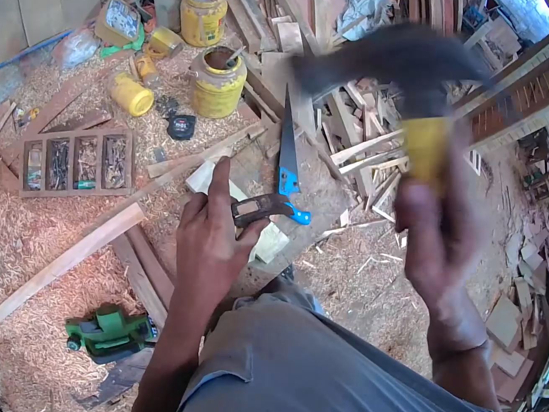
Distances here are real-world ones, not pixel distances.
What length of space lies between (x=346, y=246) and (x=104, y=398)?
141.6cm

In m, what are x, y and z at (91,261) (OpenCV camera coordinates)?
(-0.478, 0.153, 0.544)

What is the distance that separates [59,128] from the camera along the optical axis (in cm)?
54.1

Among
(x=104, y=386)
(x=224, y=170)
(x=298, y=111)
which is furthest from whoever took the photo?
(x=298, y=111)

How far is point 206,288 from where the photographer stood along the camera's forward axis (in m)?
0.27

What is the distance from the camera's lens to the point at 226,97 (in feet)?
2.13

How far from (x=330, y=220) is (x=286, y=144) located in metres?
0.28

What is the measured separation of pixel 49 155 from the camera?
49.0 centimetres

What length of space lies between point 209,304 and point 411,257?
216mm

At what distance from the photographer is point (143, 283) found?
0.57m

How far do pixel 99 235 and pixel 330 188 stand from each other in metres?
0.68

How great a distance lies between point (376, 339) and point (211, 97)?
5.515 ft

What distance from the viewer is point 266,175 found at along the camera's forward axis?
76.3cm

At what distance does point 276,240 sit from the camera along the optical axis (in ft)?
2.26

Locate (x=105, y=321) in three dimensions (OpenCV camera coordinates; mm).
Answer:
(-404, 289, 482)

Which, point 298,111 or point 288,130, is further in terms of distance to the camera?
point 298,111

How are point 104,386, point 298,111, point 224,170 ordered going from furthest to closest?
point 298,111, point 104,386, point 224,170

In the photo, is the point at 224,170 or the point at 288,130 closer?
the point at 224,170

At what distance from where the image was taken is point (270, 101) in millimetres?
834

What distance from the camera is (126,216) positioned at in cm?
53.4

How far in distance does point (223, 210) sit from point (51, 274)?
0.57 meters

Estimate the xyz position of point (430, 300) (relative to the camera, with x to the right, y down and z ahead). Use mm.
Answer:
(143, 84, 190)
